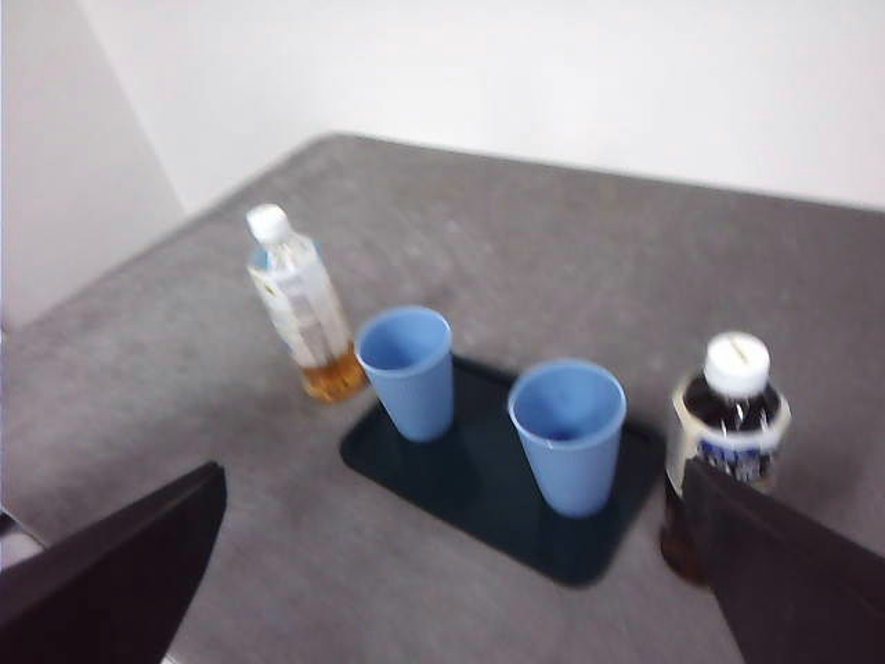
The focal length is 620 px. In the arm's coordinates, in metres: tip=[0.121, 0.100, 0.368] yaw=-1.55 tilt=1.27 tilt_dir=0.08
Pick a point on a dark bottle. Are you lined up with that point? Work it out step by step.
Dark bottle: pixel (722, 441)
Going straight down, the gripper lands: below the image
Offset right in the image ≈ 0.111 m
Offset up in the image ≈ 0.151 m
Image right, in the arm's axes = (cos(yaw), sin(yaw)) = (cos(-1.55), sin(-1.55)) = (0.021, -1.000)
Image up, in the arm's axes = (-sin(yaw), cos(yaw)) = (1.000, 0.021)
Move = offset right × image right + offset up × image up = 0.111 × (0.021, -1.000) + 0.151 × (1.000, 0.021) = (0.153, -0.108) m
Goal = tip + move = (0.121, 0.100) + (0.153, -0.108) = (0.274, -0.008) m
Length of the move = √(0.153² + (-0.108)²) = 0.187 m
Lined up (within 0.02 m)? 0.187 ≥ 0.02, so no
